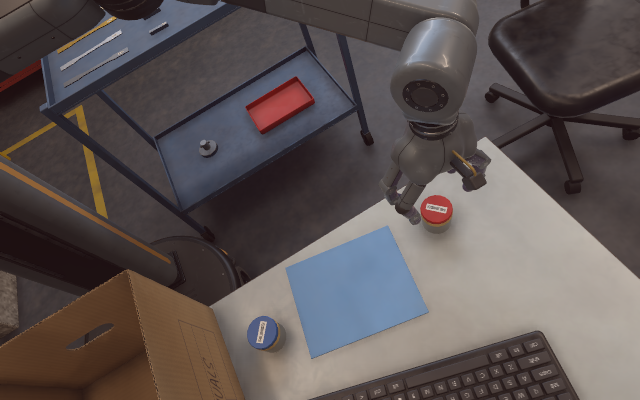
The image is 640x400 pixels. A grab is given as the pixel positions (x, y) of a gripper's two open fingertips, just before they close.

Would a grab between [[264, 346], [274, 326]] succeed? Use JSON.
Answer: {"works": false, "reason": "too_narrow"}

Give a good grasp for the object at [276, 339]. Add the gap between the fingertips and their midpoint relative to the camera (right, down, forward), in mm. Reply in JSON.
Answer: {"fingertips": [[258, 356], [278, 315]], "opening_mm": 77, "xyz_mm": [-92, 242, 701]}

